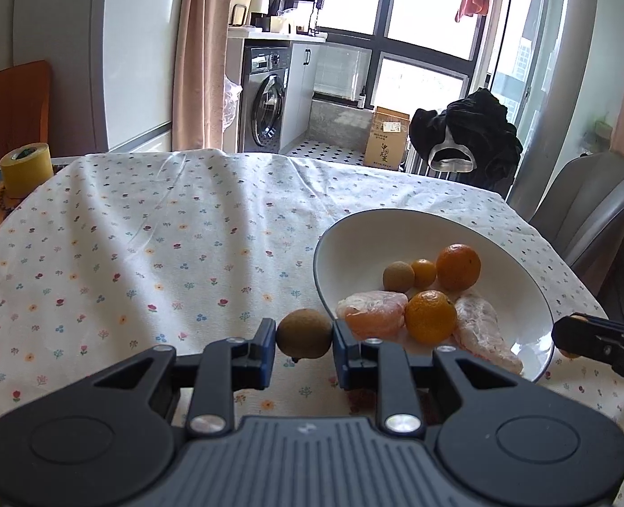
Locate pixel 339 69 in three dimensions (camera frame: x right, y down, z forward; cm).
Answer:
(23.8, -154.9, 249.1)

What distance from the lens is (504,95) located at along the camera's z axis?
157.7 cm

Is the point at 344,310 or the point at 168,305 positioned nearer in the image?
the point at 344,310

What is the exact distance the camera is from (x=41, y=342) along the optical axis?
0.168 m

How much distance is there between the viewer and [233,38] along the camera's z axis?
4.063ft

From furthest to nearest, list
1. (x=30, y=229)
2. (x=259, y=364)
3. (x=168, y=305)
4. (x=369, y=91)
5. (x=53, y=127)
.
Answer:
(x=369, y=91)
(x=53, y=127)
(x=30, y=229)
(x=168, y=305)
(x=259, y=364)

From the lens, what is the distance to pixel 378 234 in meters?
0.294

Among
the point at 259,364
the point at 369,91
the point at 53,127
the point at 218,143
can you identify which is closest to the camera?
the point at 259,364

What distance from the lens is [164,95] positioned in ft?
3.091

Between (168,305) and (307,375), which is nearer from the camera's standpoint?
(307,375)

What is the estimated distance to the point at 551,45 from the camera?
934 millimetres

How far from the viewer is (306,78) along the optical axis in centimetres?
227.4

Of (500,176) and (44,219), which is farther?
(500,176)

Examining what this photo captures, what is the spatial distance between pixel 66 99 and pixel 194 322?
91.4 centimetres

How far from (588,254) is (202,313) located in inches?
38.69

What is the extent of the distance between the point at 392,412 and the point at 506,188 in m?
1.345

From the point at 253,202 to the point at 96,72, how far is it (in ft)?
2.364

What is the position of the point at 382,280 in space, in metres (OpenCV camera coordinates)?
(0.059, 0.023, 0.274)

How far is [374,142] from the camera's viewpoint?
2.313m

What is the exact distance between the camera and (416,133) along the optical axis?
3.663 feet

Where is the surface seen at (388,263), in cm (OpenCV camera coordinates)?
(6.8, 0.9, 28.9)

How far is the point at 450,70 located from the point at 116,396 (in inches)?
111.58

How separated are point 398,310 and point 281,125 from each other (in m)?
2.065
